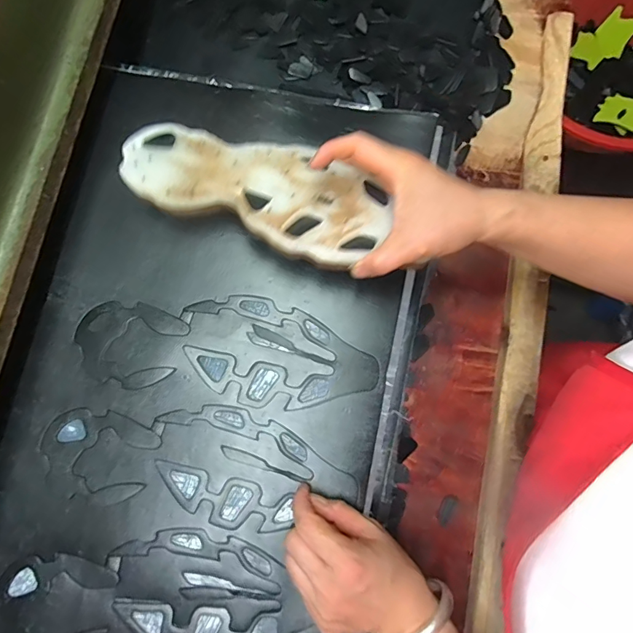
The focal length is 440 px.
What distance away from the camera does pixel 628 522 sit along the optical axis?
0.761 feet

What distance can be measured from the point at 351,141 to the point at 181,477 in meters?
0.310

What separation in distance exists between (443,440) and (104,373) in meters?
0.326

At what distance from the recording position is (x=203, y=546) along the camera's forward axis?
372 millimetres

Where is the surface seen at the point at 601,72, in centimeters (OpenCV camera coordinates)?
(59.2, -51.5, 93.3)

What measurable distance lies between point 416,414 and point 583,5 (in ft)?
3.312

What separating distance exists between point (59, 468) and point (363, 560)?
267 mm

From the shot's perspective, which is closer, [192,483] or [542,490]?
[542,490]

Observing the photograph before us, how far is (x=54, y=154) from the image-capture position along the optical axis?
35.8cm

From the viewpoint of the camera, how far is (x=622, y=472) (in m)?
0.241

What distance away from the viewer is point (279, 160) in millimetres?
375

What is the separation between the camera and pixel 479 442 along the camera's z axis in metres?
0.442

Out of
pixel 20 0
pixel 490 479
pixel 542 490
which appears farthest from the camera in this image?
pixel 490 479

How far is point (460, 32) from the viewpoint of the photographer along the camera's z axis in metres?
0.490

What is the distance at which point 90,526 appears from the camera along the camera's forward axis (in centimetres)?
37.2

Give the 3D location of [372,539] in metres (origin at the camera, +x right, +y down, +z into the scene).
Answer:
(0.041, 0.169, 0.347)

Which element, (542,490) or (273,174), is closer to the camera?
(542,490)

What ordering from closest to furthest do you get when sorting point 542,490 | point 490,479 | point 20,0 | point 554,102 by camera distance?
1. point 542,490
2. point 20,0
3. point 490,479
4. point 554,102

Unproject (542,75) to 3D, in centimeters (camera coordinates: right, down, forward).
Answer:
(25.3, -27.4, 49.9)

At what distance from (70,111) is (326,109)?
0.238 meters

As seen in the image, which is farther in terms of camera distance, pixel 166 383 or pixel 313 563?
pixel 166 383

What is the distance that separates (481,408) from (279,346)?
0.700 ft

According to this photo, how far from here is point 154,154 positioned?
36.9 cm
